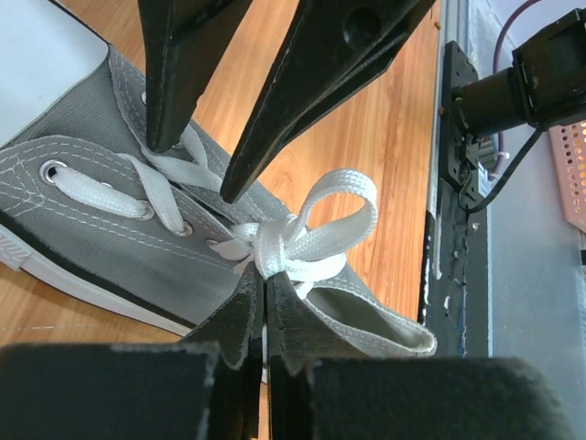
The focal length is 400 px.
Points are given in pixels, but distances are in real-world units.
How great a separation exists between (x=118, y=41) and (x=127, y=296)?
0.131 metres

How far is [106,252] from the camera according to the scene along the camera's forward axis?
0.144m

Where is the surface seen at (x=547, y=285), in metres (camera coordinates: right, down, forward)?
(0.362, 0.094, 0.581)

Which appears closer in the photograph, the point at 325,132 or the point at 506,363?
the point at 506,363

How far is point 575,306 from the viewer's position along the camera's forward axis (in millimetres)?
658

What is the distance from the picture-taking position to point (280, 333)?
0.274 ft

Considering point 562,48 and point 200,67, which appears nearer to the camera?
point 200,67

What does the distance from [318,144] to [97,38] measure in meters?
0.172

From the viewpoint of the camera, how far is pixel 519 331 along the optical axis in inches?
18.73

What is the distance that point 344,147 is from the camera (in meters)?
0.312

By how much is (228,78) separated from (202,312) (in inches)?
5.80

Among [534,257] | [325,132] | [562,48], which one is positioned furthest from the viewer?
[534,257]

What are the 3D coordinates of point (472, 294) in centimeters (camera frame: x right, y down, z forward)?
(18.0, 7.5, 40.8)

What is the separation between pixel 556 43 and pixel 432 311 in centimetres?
26.7

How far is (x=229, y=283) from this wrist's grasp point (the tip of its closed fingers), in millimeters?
35

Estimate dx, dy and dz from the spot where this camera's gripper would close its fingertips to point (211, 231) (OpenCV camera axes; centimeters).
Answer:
(-2.1, -1.4, 0.2)

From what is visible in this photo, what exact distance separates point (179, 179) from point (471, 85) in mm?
405

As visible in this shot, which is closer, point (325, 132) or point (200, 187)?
point (200, 187)

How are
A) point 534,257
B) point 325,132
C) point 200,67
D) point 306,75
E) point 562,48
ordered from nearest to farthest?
point 306,75, point 200,67, point 325,132, point 562,48, point 534,257

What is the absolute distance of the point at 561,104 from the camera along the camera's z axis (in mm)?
381

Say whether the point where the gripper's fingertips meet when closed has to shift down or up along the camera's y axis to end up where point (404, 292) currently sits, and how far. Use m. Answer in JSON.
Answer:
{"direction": "down", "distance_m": 0.041}

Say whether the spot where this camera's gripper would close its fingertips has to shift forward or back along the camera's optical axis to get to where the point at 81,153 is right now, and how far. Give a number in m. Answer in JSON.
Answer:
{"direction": "back", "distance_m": 0.021}

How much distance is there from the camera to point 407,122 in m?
0.393

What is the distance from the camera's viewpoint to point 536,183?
0.644 metres

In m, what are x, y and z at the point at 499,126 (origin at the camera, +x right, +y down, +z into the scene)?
(0.221, -0.101, 0.437)

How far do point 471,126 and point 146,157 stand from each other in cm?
40.6

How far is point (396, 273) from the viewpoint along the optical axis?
327mm
